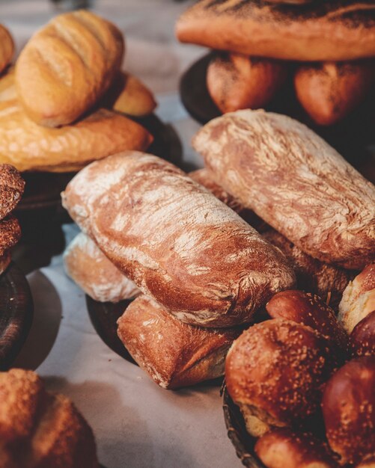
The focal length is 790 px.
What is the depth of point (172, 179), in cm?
83.3
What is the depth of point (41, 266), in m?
0.97
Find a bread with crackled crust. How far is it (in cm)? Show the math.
Location: (181, 241)
Opposite edges: (78, 174), (266, 300)
Apparent span = sqrt((266 - 78)**2 + (300 - 174)**2) = 226 px
Real span ~ 22.0 cm
Distance = focal length * real span / apparent span = 790 * 22.0 / 226 = 76.9 cm
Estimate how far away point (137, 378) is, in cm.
80.5
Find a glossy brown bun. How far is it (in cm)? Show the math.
Location: (278, 374)
Opposite edges: (251, 433), (299, 324)
Apparent span = sqrt((299 - 251)**2 + (433 - 324)**2) = 119 px
Real span ~ 9.5 cm
Distance = focal length * real span / apparent span = 790 * 9.5 / 119 = 63.1 cm
